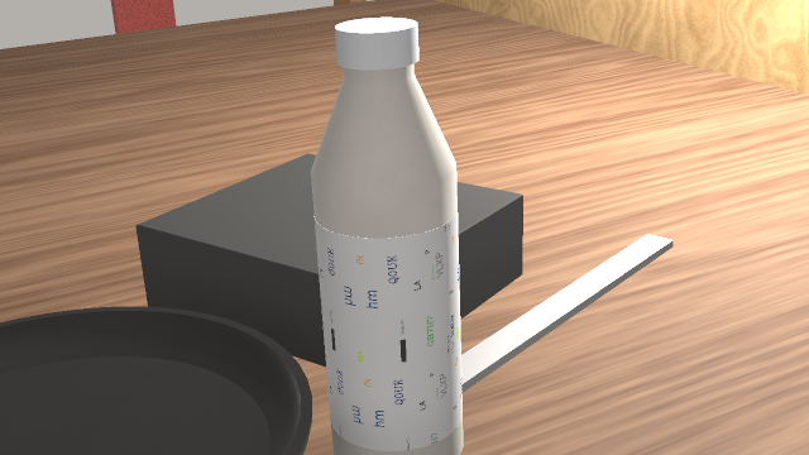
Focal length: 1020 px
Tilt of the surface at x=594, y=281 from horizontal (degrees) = 0
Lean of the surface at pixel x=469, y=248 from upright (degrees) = 0
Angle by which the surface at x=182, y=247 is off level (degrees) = 90
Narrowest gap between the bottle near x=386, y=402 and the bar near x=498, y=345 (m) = 0.013
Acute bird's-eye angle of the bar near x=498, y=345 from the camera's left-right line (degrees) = 50
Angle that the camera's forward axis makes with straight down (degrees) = 68
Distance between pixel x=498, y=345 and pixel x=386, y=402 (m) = 0.119
